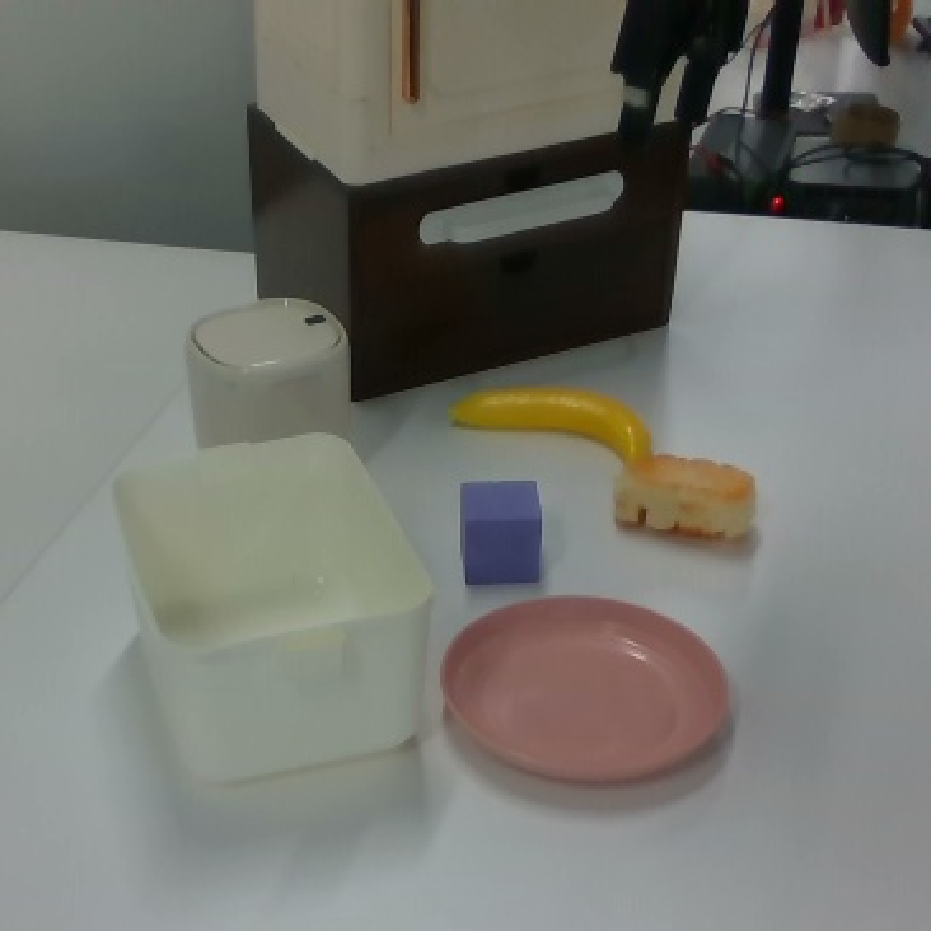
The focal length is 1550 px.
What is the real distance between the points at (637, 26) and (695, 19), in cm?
4.8
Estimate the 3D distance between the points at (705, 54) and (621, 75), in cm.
11.8
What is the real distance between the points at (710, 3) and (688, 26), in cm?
2.2
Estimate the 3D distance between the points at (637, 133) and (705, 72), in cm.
10.2
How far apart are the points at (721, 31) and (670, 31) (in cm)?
5.4
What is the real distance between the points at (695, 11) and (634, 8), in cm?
5.0
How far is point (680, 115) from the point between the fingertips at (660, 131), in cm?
4.5
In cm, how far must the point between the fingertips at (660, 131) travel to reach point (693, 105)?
4.5
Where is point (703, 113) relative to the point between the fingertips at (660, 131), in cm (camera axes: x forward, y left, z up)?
2.1, -3.6, 1.9
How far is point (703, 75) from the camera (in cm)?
107.4
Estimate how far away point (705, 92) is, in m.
1.078
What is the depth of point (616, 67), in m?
0.988
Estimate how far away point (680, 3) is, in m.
0.983
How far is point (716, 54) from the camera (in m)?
1.059
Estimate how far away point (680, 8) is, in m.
0.987
